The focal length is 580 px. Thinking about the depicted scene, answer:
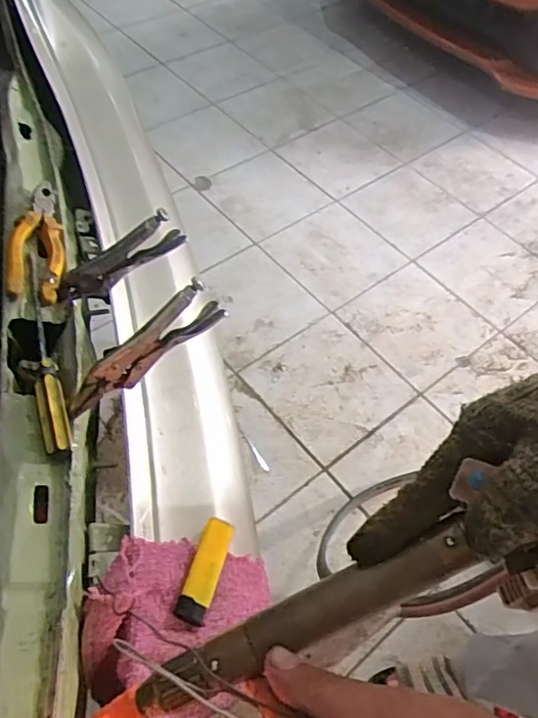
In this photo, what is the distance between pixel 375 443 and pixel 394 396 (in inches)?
5.50

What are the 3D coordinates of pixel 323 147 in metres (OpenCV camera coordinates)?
(0.201, -0.784, 2.134)

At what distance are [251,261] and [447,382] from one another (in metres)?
0.653

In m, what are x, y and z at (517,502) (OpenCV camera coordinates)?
(0.105, 0.060, 0.242)

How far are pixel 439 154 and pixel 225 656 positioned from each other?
202.0 cm

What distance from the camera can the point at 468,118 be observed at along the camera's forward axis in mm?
2228

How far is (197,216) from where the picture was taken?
1755 mm

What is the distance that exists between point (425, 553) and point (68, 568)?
0.873 ft

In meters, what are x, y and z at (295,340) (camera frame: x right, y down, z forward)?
(0.068, -0.046, 1.461)

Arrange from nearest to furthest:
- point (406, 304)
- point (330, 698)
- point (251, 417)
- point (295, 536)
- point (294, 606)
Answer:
point (330, 698)
point (294, 606)
point (295, 536)
point (251, 417)
point (406, 304)

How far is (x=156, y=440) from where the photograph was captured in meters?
0.513

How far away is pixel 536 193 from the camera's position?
1.915 meters

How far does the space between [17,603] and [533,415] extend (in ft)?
1.129

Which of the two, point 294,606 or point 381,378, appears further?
point 381,378

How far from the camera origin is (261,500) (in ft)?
3.909

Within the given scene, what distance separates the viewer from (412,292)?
1.579 m

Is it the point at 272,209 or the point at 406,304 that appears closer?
the point at 406,304

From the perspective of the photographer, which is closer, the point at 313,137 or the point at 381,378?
the point at 381,378

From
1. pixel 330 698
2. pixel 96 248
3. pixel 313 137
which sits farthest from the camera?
pixel 313 137

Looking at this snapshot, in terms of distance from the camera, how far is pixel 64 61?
82.4 centimetres

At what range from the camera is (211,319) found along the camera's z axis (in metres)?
0.458

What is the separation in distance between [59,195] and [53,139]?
139mm

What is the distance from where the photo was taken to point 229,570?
46.4 centimetres
